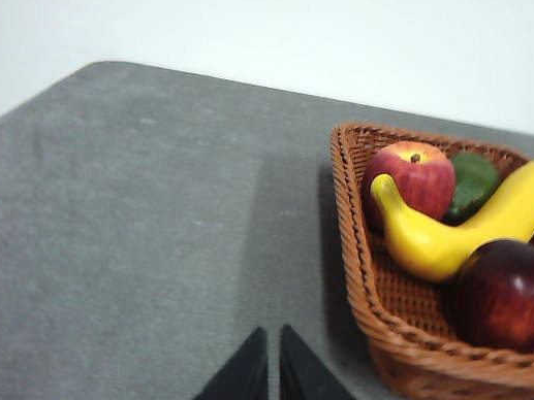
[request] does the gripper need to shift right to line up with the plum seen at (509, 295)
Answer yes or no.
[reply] yes
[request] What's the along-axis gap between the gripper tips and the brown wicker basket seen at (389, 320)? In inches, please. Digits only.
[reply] 3.2
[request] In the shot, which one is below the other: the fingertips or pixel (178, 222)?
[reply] the fingertips
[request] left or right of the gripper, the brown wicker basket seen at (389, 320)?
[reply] right
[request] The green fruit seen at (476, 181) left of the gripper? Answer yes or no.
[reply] no
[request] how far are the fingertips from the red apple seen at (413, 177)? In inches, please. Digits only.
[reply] 9.7
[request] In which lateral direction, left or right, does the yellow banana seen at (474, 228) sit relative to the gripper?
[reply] right
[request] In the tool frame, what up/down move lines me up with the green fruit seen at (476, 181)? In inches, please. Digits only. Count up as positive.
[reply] -1.1
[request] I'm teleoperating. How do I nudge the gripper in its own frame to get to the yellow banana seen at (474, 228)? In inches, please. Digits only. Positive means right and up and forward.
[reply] 5.5, -1.8, 8.0
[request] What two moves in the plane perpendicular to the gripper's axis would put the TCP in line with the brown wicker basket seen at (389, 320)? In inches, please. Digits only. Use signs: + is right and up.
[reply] 2.0, -1.8
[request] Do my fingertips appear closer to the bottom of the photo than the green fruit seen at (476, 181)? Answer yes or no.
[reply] yes
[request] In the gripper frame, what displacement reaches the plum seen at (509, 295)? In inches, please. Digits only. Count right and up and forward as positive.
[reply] 5.1, -2.2, 4.9
